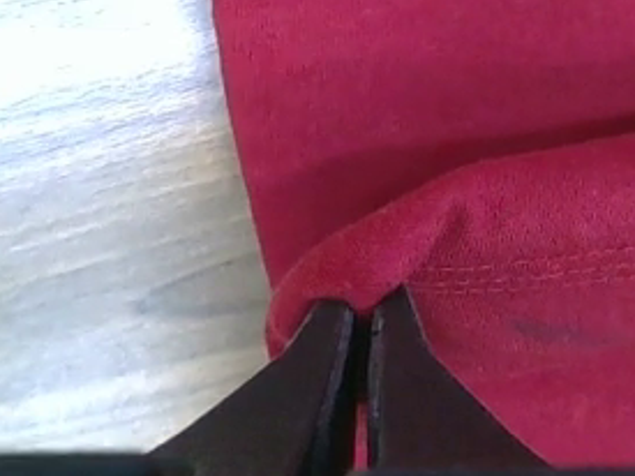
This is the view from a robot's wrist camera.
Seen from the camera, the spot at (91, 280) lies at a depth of 7.7 in.
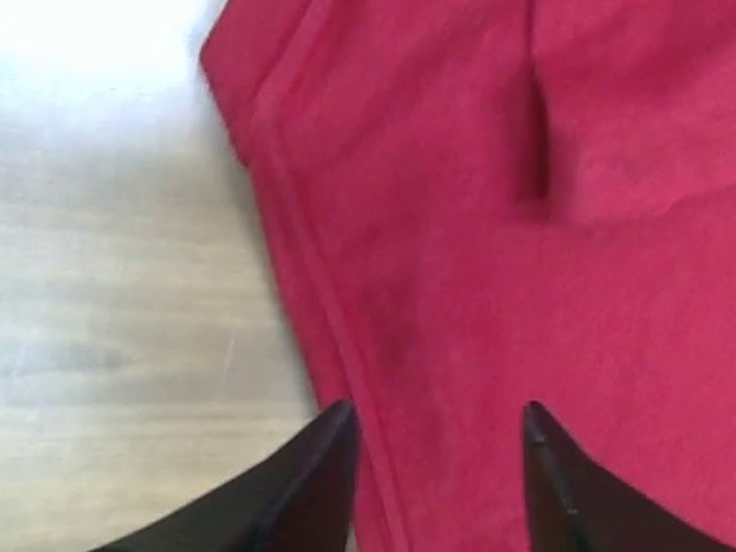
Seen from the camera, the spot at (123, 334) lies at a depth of 8.6 in.
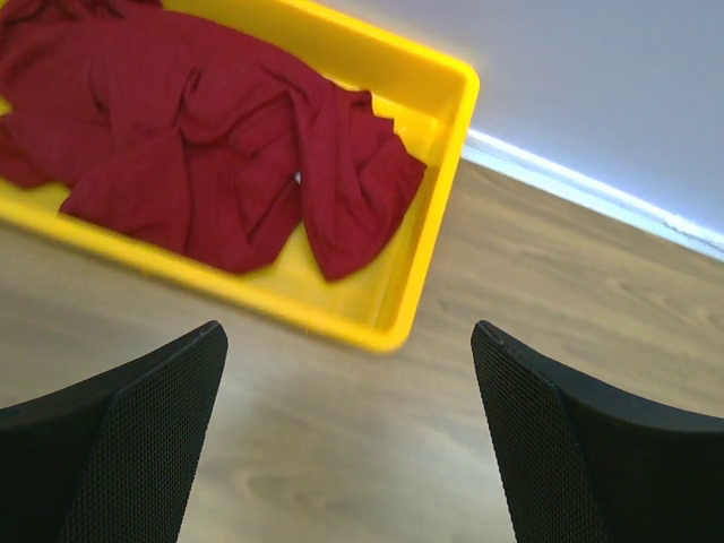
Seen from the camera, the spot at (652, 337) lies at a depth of 15.4 in.
